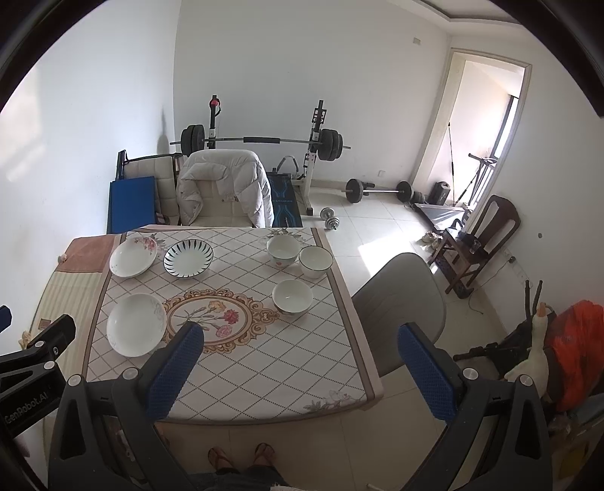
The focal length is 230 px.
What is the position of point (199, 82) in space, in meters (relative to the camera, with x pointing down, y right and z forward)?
(-1.750, -1.012, 1.678)

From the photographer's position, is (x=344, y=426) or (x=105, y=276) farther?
(x=344, y=426)

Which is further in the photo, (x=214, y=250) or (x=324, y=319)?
(x=214, y=250)

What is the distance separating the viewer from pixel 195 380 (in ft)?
1.57

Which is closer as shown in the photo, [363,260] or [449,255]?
[363,260]

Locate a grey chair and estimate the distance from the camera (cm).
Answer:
(400,302), 76.6 cm

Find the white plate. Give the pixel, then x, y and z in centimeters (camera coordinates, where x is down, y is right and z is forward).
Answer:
(136, 324), at (19.8, -48.4, 54.3)

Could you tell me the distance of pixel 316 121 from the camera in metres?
1.93

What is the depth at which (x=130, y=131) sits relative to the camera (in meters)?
1.11

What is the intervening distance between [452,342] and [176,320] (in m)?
1.81

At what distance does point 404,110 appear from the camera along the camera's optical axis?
2166 millimetres

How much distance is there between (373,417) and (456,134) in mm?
3334

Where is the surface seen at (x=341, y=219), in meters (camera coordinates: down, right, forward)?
(-0.388, 0.427, 2.347)

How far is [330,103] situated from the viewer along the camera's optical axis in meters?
2.08

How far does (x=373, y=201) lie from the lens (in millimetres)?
2770

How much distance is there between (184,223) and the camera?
136.0 cm

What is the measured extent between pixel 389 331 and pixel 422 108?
108.28 inches

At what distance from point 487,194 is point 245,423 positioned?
8.069 ft

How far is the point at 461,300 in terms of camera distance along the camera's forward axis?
68.89 inches
